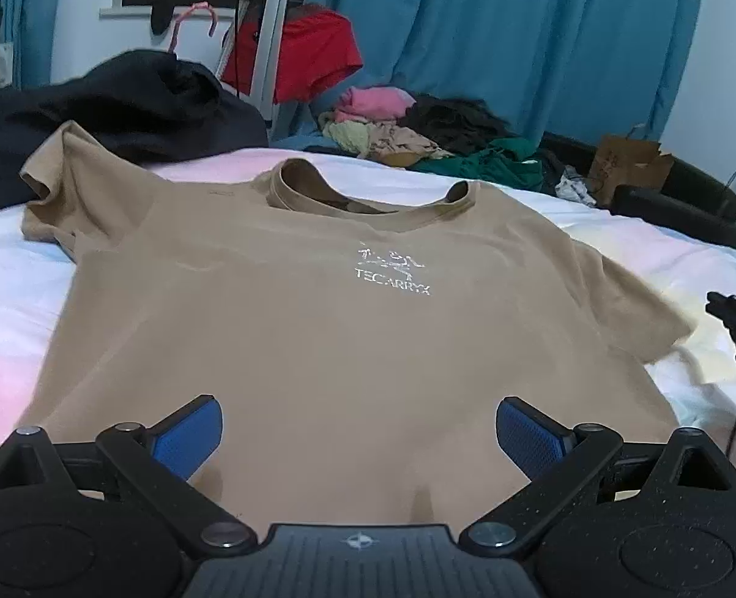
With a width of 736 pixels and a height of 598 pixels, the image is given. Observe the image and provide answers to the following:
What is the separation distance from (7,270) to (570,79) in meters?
1.939

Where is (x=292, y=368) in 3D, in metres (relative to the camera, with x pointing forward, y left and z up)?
(0.268, 0.045, -0.041)

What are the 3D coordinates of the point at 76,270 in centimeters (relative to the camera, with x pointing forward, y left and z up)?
(27.6, 20.6, 2.0)

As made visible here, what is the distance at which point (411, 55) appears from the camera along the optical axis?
1.439 m

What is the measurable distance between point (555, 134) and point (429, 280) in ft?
5.481

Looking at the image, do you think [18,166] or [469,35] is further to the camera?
[469,35]

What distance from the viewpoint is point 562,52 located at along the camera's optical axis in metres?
1.500

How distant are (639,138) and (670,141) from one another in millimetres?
173

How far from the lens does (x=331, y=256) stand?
1.223ft

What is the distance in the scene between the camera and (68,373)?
8.61 inches

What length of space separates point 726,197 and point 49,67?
2.650 metres

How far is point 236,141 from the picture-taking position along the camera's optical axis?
0.569 metres

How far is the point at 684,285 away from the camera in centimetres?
57.6

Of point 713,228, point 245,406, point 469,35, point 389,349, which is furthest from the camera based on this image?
point 469,35

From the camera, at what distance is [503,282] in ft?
1.301

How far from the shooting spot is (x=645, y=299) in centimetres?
42.9

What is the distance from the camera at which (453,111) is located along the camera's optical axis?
4.392 feet

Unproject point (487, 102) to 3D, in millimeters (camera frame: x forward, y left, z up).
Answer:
(1590, -460, 746)

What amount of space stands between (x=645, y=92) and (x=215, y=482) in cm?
226.3

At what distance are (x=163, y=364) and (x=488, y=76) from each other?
1.660 metres

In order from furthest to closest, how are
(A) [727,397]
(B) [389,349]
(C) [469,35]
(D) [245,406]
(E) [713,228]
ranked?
(C) [469,35]
(E) [713,228]
(A) [727,397]
(B) [389,349]
(D) [245,406]

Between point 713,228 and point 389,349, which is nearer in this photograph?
point 389,349

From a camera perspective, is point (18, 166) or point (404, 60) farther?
point (404, 60)
